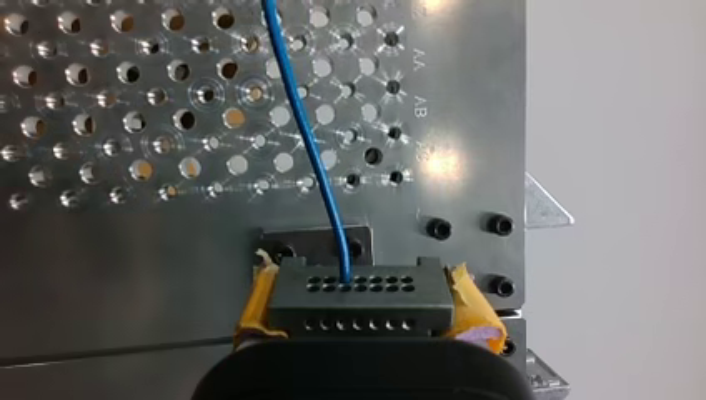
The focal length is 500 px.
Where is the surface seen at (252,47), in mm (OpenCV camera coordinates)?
(-43, -70, 212)

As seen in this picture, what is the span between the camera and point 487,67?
8.90 inches

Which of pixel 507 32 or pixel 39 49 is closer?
pixel 39 49

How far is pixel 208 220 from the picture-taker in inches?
8.67

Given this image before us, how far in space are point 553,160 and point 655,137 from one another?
0.06 meters

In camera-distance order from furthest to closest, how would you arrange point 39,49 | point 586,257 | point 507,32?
point 586,257 > point 507,32 > point 39,49

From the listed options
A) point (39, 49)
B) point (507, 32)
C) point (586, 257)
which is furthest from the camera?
point (586, 257)

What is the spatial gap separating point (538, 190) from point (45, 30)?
0.761 ft

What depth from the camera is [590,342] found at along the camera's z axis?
0.28 metres

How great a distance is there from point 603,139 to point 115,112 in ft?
0.76

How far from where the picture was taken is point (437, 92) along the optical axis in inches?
8.85

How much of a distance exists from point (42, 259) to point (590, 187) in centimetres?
26.3

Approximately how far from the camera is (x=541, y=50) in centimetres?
24.7

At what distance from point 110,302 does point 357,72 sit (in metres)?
0.15

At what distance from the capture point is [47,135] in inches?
8.14

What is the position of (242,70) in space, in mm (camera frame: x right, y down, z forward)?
(-48, -61, 212)

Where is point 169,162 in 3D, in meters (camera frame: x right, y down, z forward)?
(-0.079, -0.022, 0.214)

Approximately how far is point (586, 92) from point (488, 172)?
72 millimetres

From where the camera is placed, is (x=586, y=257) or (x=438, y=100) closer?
(x=438, y=100)

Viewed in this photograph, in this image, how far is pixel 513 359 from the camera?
24.6cm

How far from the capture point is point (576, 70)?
251mm

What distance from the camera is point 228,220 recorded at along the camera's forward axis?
0.22m
